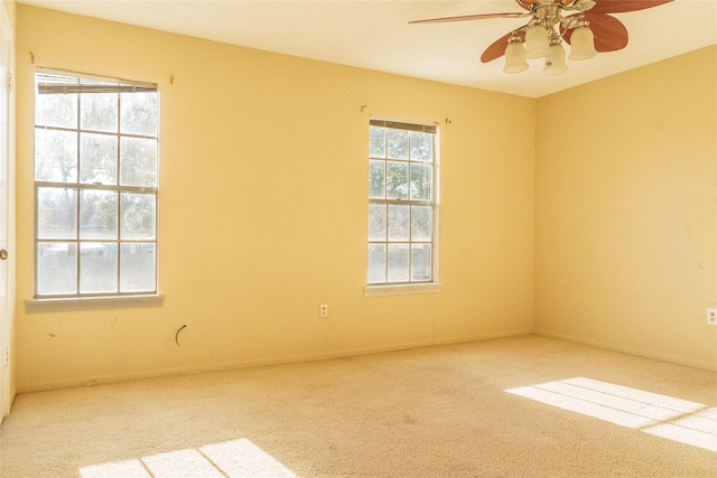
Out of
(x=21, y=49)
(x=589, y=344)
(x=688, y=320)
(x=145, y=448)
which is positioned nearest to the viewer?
(x=145, y=448)

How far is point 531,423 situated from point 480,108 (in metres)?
3.37

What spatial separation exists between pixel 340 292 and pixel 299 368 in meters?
0.77

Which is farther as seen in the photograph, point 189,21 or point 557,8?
point 189,21

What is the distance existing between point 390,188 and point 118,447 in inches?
122

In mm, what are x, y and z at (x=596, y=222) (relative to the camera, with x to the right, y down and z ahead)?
(2347, -166, 4926)

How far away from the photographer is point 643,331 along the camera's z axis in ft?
14.8

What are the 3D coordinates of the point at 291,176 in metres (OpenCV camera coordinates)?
(-0.56, -0.53, 4.21)

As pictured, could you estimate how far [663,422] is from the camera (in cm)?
291

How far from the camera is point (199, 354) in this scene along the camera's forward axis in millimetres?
3881

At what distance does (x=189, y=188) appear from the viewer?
3828 millimetres

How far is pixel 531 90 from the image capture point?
522cm

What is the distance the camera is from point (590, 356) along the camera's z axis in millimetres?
4500

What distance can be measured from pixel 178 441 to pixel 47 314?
1517mm

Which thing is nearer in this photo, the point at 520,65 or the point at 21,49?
the point at 520,65

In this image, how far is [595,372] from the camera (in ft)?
13.1

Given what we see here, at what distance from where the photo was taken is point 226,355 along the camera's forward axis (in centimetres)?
397

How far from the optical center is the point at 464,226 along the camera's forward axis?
511 centimetres

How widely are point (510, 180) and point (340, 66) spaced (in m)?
2.24

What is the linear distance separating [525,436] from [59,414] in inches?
105

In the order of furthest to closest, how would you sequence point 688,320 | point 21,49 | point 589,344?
point 589,344 → point 688,320 → point 21,49

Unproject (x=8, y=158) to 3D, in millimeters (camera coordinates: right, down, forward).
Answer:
(-2087, -481, 2979)

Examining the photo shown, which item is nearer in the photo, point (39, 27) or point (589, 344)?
point (39, 27)
